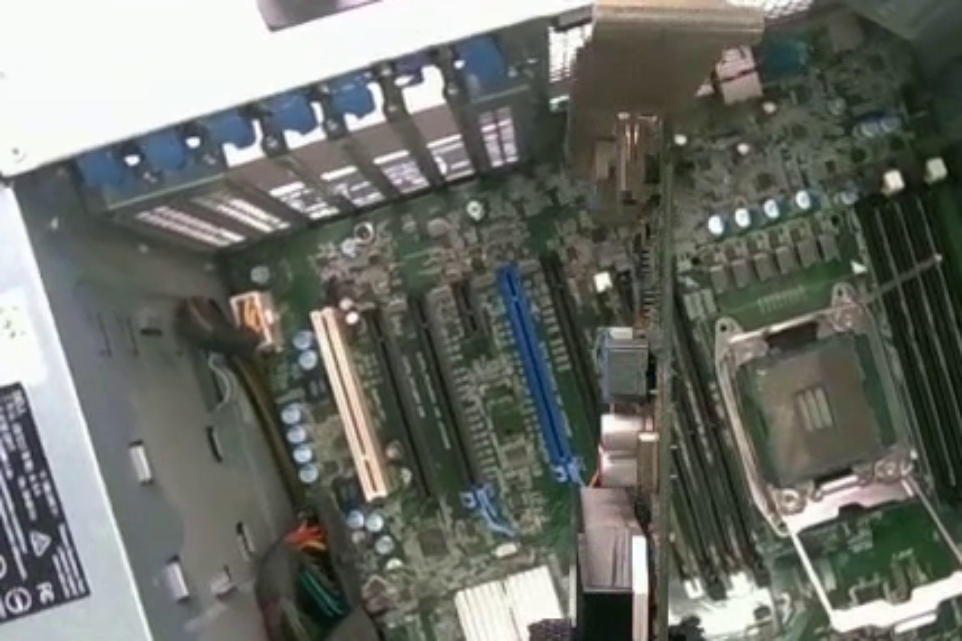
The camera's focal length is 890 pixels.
In reality, the CPU socket at (x=806, y=384) is eight centimetres wide.
As far as I can tell, the motherboard at (x=864, y=556) is forty centimetres from the camera.
Taking depth into account, the CPU socket at (x=806, y=384) and the motherboard at (x=864, y=556) are eight centimetres apart.
